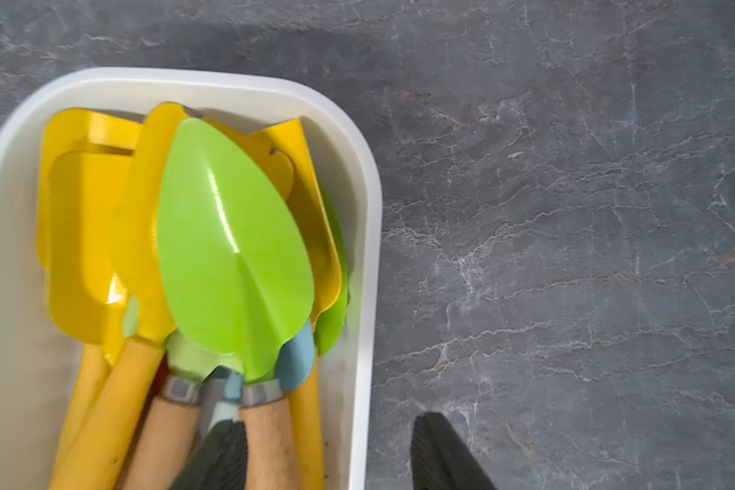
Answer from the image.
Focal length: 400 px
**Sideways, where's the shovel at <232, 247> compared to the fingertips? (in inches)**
1.5 left

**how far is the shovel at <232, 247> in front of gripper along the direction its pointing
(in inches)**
2.9

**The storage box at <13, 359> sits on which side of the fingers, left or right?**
left

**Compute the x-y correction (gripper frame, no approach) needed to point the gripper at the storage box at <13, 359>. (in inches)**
5.4 left, 1.6 down

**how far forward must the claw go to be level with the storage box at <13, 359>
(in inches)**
2.7

